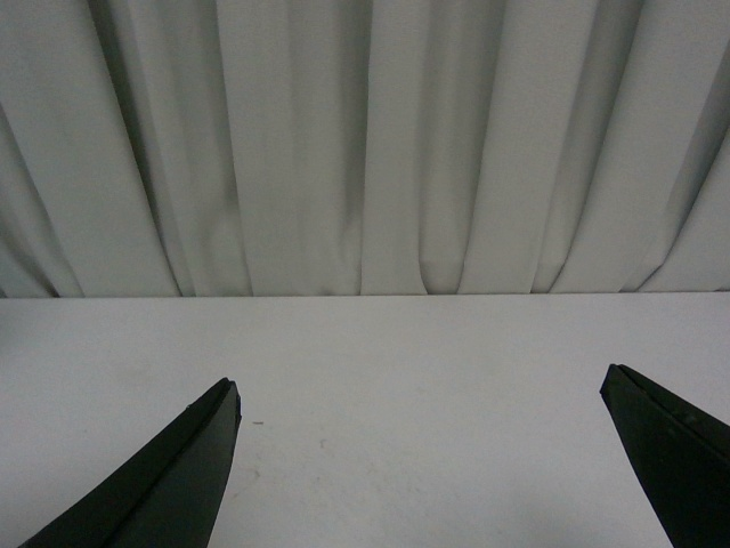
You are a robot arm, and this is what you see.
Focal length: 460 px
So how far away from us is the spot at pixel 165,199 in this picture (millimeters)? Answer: 537 mm.
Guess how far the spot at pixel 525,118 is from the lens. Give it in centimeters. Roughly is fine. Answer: 46 cm.
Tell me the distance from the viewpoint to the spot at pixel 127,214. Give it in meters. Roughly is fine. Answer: 0.54 m.
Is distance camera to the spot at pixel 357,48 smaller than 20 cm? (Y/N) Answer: N.
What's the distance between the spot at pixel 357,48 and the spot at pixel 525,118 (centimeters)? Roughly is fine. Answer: 18 cm.
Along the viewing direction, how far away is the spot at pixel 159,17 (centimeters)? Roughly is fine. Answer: 42 cm.
